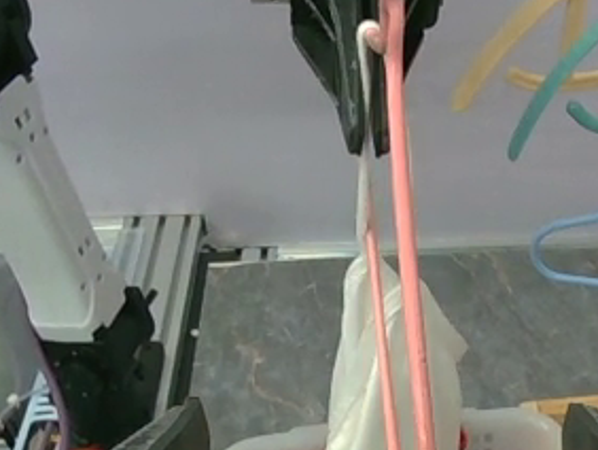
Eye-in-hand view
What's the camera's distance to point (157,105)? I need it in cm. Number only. 91.9
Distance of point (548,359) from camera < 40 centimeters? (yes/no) no
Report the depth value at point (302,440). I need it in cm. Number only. 60.2
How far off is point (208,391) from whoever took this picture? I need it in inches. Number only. 31.1
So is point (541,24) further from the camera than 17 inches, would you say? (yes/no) yes
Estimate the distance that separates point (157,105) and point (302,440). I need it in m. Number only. 0.451
